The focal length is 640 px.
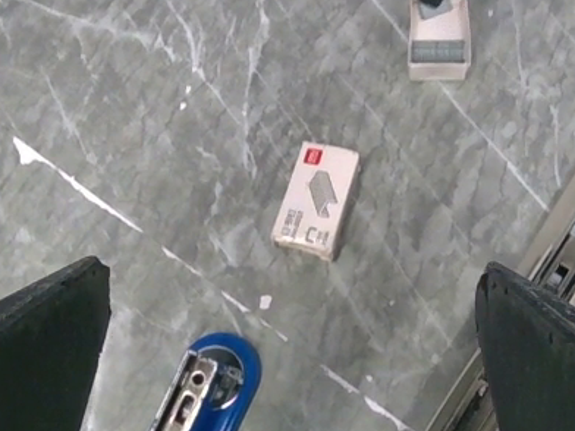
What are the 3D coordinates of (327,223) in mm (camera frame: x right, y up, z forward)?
(20, -4, 301)

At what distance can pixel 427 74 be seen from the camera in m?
0.331

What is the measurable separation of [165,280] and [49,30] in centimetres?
18.0

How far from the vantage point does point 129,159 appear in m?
0.349

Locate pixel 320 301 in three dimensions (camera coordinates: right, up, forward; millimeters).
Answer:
(16, -41, 307)

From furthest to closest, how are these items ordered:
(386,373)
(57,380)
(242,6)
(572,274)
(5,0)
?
(5,0), (242,6), (386,373), (572,274), (57,380)

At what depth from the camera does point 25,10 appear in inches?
15.58

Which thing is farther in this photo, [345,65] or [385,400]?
[345,65]

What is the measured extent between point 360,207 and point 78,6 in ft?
0.716

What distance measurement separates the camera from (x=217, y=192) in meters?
0.334

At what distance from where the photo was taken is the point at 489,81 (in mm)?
333

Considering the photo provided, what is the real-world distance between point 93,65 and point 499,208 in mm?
243

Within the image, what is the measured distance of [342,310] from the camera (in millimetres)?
304

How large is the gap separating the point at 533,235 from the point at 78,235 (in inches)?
9.10

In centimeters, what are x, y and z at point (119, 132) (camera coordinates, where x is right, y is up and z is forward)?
(-9.3, 4.6, 35.5)

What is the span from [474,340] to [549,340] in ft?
0.646

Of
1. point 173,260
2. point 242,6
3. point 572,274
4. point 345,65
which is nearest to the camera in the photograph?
point 572,274

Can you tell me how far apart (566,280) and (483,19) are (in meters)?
0.159

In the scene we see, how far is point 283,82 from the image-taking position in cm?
35.1

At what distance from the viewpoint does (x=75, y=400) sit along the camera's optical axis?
132mm

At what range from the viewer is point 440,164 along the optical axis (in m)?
0.321

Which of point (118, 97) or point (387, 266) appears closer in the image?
point (387, 266)

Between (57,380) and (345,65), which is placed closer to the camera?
(57,380)
